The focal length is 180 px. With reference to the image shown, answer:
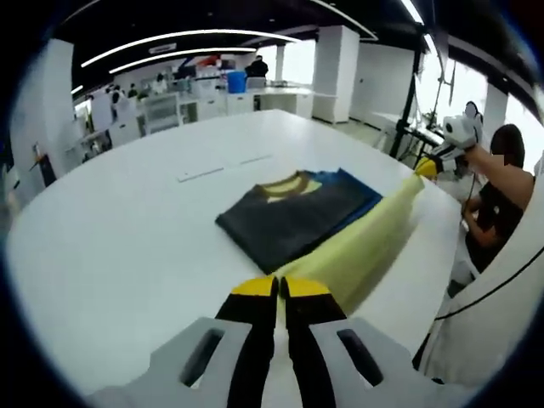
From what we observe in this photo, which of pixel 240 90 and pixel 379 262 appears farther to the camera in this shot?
pixel 240 90

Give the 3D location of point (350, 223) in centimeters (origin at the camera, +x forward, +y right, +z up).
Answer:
(32.6, 13.7, -4.3)

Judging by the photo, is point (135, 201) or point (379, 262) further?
point (135, 201)

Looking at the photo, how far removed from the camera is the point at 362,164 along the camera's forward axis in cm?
54.2

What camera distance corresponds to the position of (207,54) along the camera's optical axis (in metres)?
4.347

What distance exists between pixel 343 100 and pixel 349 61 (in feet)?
3.407

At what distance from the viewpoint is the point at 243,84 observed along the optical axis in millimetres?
2173

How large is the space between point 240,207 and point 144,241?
20.2 cm

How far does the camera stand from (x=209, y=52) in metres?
4.307

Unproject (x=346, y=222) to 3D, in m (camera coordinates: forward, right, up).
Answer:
(0.326, 0.128, -0.041)

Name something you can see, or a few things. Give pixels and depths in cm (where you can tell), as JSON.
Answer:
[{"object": "pale yellow garment", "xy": [357, 246]}, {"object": "white table", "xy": [127, 238], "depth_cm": 25.7}]

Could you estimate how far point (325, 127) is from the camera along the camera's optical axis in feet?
2.745

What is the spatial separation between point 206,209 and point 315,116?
4.335 m

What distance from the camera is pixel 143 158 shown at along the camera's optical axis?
52.7 centimetres

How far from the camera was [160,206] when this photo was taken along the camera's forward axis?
337 mm

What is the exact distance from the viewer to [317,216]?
1.085 ft

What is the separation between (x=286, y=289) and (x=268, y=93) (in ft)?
9.159

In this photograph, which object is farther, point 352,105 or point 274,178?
point 352,105
